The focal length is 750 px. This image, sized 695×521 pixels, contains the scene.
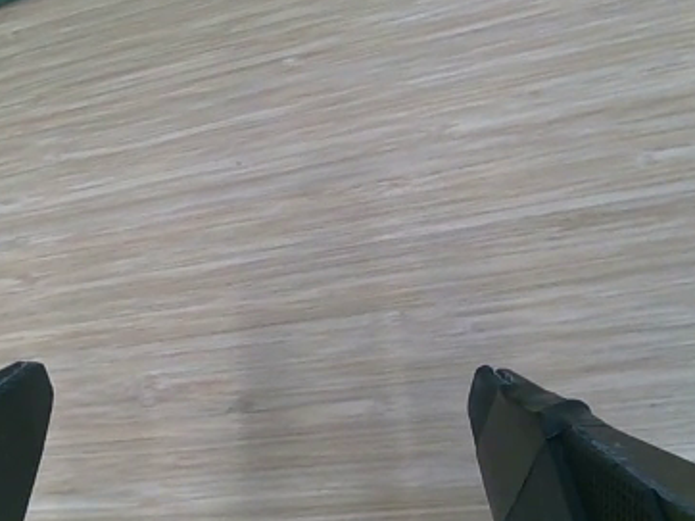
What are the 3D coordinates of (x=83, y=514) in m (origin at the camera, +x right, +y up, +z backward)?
(-0.091, -0.088, -0.248)

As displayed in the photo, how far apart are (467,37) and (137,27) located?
131 millimetres

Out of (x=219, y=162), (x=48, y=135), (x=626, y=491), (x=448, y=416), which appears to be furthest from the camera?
(x=48, y=135)

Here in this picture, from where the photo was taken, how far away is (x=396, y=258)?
25.0cm

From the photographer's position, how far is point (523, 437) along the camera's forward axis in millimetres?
127

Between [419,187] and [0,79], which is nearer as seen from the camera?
[419,187]

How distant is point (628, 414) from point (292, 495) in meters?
0.10

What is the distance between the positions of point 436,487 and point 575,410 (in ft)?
0.37

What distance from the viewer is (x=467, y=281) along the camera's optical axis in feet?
0.80

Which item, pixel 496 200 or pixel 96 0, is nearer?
pixel 496 200

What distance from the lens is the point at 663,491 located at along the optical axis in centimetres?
9.1

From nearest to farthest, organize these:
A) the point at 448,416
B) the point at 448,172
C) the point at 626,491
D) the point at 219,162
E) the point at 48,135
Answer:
the point at 626,491
the point at 448,416
the point at 448,172
the point at 219,162
the point at 48,135

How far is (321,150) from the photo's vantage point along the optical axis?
0.27 metres

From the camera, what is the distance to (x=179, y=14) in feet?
0.98

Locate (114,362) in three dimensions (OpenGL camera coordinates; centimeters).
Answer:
(-8.4, -3.6, -26.2)

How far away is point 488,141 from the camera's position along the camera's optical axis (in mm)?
254

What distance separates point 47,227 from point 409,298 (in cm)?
14.5

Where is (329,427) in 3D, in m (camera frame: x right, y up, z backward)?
(-0.006, -0.053, -0.239)

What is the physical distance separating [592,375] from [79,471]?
6.77 inches

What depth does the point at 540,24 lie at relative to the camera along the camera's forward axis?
26.2 centimetres

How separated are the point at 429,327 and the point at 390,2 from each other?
0.392ft

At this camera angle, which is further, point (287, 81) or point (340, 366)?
point (287, 81)

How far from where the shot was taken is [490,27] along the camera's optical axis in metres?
0.27
